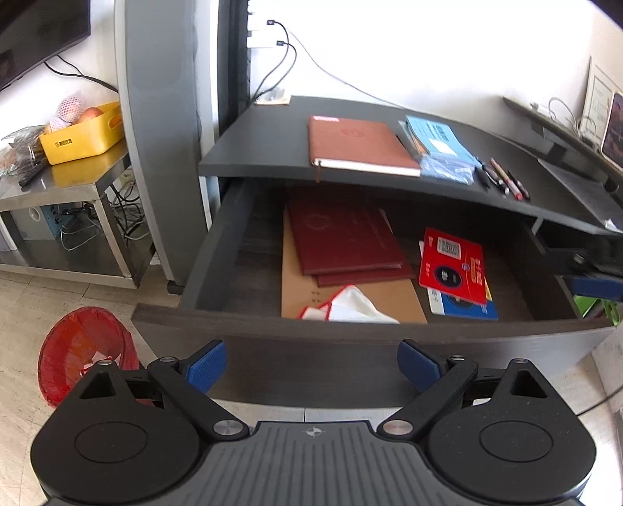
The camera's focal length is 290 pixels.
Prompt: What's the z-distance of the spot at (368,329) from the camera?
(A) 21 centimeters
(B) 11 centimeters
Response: (A)

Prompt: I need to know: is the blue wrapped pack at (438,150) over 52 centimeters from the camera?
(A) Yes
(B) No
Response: (B)

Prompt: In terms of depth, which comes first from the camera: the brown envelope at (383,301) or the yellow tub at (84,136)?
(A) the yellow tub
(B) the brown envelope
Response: (B)

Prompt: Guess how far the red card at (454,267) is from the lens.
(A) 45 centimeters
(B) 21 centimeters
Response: (A)

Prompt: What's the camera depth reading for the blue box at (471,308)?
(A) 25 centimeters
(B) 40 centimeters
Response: (B)

